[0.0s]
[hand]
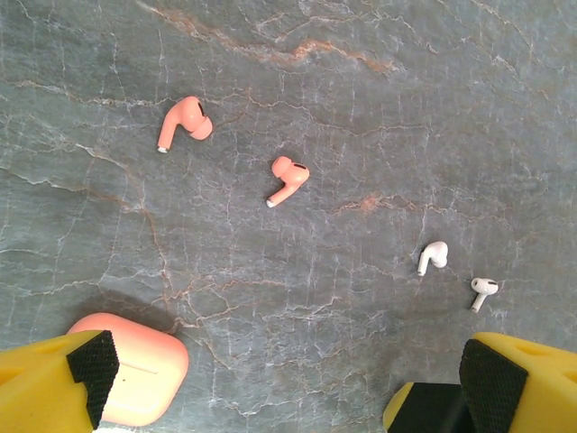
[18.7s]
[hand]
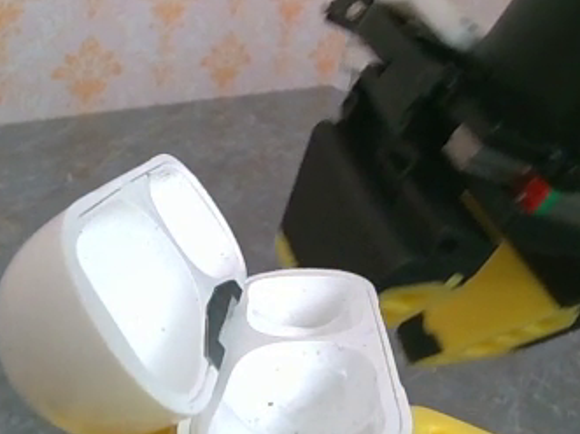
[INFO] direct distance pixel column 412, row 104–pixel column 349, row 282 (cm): 7.2
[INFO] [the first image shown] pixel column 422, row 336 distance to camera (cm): 29.4
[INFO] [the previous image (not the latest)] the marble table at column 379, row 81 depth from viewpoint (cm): 25.9
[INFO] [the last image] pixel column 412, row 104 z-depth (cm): 15.9
